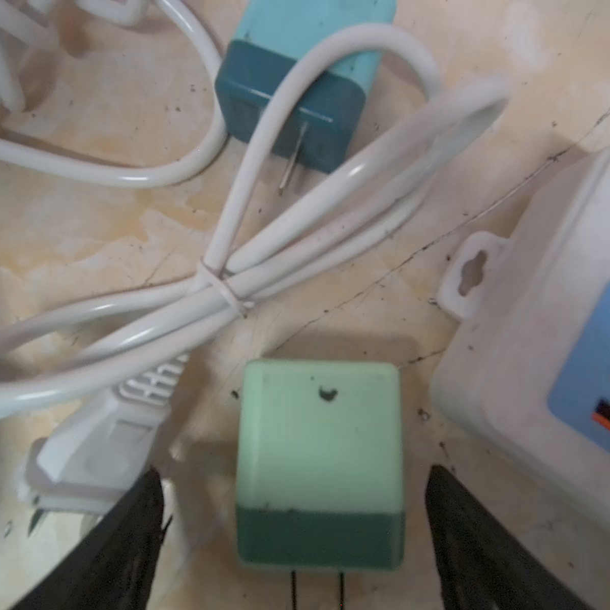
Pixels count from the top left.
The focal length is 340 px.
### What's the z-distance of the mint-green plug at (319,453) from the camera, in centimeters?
8.3 centimeters.

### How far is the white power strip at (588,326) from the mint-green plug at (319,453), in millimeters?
68 millimeters.

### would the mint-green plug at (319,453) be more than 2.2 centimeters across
Yes.

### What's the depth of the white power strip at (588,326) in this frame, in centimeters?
7.9 centimeters.

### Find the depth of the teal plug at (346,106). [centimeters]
9.0 centimeters.

